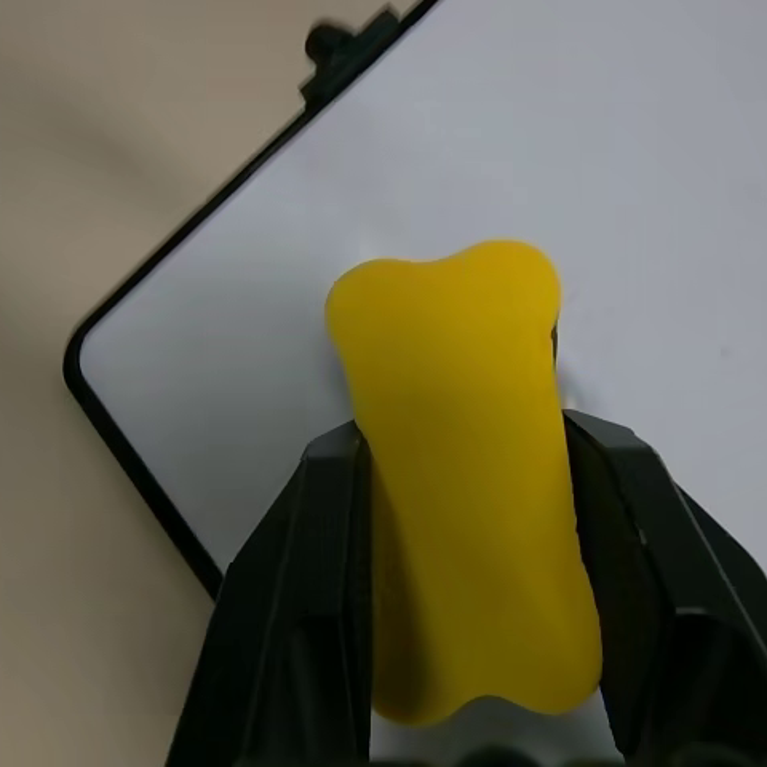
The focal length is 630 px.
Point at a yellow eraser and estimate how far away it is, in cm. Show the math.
Location: (462, 462)
Edges: (438, 260), (488, 695)
Span in the image = √((488 − 438)² + (695 − 260)²) = 438 px
True span ≈ 6.1 cm
Distance = focal length × true span ÷ span in the image = 630 × 6.1 ÷ 438 = 8.8 cm
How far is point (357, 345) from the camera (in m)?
0.09
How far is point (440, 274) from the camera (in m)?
0.09
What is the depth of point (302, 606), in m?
0.06
